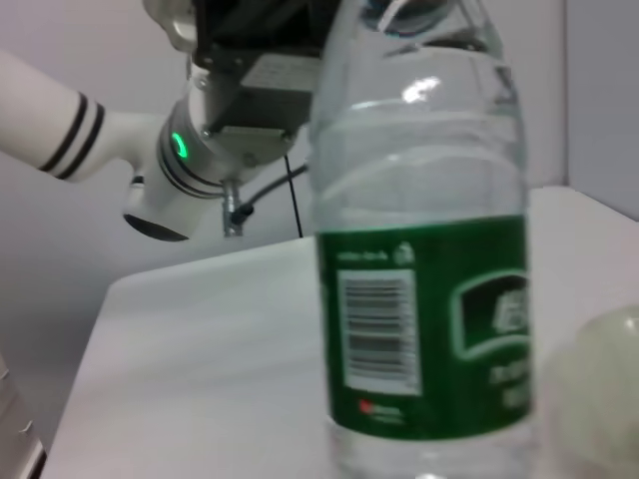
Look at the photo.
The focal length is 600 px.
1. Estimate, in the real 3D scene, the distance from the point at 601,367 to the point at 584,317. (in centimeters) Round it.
Roughly 13 centimeters
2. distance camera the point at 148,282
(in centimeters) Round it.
Roughly 72 centimeters
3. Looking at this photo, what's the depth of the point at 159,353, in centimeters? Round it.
Roughly 57 centimeters
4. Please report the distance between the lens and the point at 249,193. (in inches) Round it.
Roughly 30 inches
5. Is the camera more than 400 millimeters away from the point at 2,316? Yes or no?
Yes
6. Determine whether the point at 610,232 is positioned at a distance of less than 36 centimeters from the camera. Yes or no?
No
